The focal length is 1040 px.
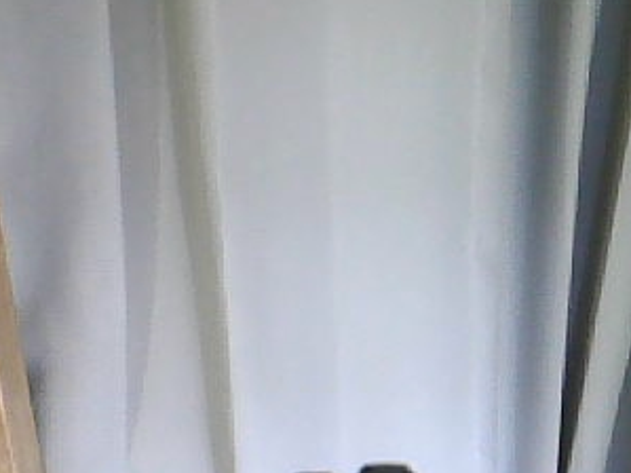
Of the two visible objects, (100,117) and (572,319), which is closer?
(100,117)

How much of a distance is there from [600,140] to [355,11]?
298 mm

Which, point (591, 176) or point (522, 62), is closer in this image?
point (522, 62)

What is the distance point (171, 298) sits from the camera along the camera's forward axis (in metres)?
0.880

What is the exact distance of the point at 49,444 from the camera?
0.914m

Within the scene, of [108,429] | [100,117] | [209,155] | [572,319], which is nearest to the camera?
[209,155]

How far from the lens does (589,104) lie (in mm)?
946

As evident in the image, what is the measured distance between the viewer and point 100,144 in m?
0.864

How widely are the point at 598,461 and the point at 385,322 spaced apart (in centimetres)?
34.9

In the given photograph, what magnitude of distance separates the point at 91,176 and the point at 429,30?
299 mm

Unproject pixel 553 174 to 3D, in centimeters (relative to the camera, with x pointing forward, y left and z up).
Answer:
(93.5, -21.4, 5.6)

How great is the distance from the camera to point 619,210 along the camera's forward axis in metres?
0.952

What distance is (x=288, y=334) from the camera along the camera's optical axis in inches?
34.16

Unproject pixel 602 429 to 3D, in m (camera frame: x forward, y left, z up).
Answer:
(1.064, -0.296, -0.199)

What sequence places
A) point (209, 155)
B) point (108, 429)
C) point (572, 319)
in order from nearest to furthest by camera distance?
1. point (209, 155)
2. point (108, 429)
3. point (572, 319)

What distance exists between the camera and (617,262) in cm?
97.8

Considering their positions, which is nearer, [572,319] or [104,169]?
[104,169]

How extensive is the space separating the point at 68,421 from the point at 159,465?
0.088 meters

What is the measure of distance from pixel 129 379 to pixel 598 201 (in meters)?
0.466

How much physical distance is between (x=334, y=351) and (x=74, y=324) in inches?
8.76

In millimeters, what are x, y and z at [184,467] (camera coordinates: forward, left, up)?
(917, 114, -204)

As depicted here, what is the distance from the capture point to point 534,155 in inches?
37.09

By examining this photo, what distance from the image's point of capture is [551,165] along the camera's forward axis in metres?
0.936
